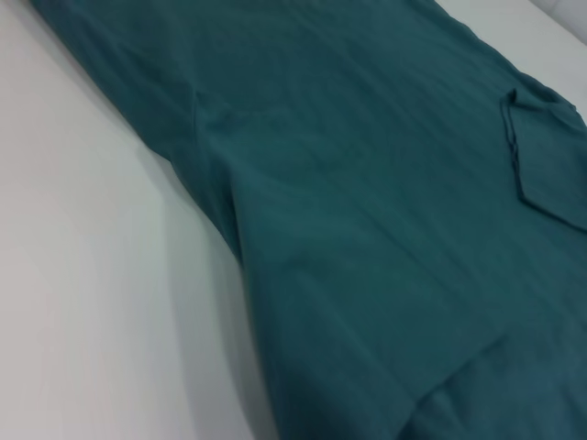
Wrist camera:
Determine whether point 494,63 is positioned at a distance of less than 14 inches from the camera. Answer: no
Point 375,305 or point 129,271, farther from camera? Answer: Probably point 375,305.
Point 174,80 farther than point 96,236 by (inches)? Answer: 3.9 inches.
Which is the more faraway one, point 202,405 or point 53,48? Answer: Point 53,48 is deeper.
